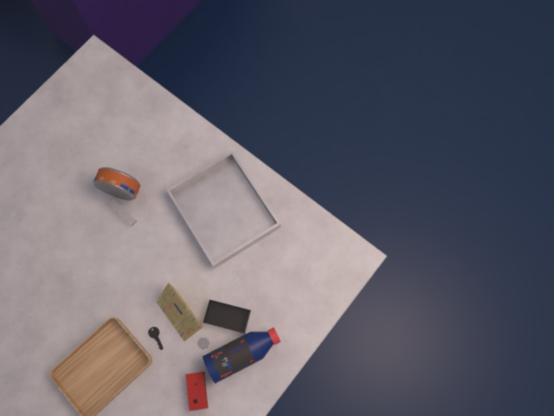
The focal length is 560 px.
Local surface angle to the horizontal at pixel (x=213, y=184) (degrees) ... 0 deg
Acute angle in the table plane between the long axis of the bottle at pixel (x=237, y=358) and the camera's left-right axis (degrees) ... 27 deg
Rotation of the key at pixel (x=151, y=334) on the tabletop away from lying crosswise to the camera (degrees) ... 62 deg
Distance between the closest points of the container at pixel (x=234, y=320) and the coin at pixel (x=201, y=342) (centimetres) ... 2.5 cm
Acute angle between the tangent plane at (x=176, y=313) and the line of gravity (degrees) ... 32 deg
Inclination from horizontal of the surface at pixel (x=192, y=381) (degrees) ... 3 deg
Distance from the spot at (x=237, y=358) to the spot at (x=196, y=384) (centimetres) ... 9.6 cm
